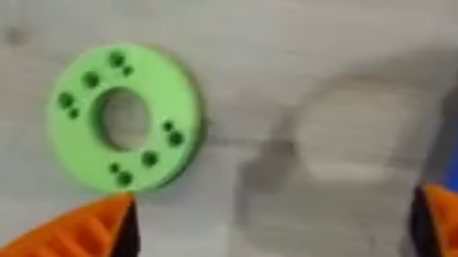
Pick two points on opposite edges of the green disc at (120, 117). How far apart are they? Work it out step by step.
Real size ≈ 9.1 cm
Endpoints: (47, 117), (201, 117)
Size in pixels = 201 - 47 = 154 px
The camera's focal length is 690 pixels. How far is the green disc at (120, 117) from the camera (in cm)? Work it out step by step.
Distance = focal length × real size / size in pixels = 690 × 9.1 / 154 = 40.8 cm
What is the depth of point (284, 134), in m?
0.409
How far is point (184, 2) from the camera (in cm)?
40.9
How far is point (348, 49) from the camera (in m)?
0.400
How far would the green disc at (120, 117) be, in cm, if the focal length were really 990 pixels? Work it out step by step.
Distance = focal length × real size / size in pixels = 990 × 9.1 / 154 = 58.5 cm
